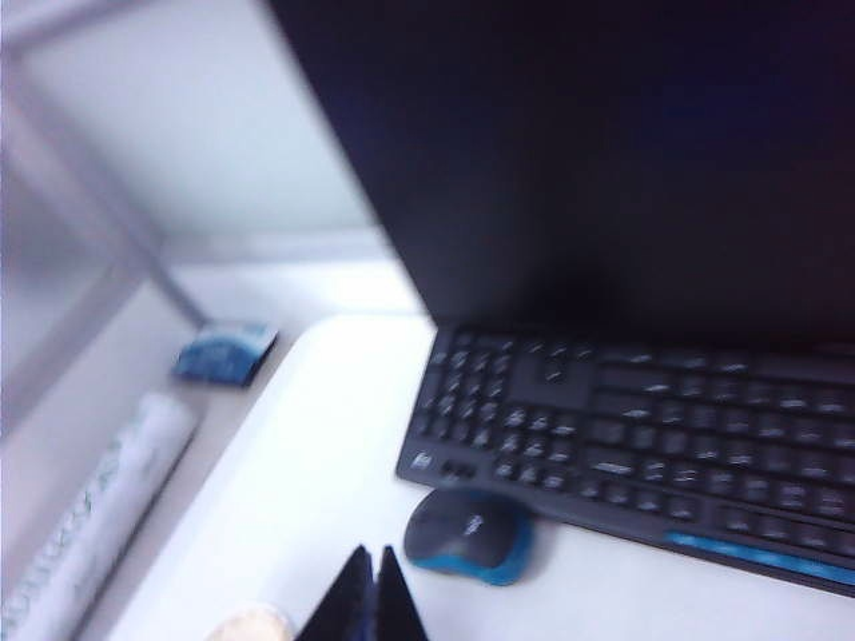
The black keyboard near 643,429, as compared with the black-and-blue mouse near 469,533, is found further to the right in the image.
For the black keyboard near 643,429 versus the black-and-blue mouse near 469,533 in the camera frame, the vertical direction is up.
